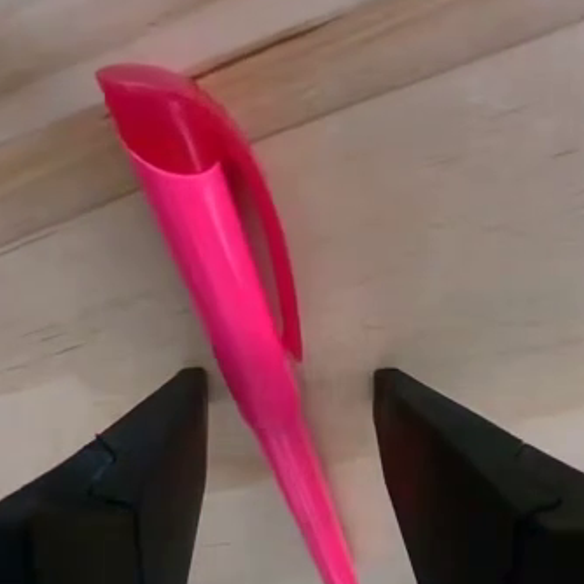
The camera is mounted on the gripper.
The pink pen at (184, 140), left or right of the fingertips, and how much (cm)?
The TCP must translate sideways to align with the pink pen, by 1.7 cm to the left.
Please tell me the depth of the pink pen as seen from the camera. Answer in cm.
Along the camera's viewing axis, the pink pen is 6.6 cm out.
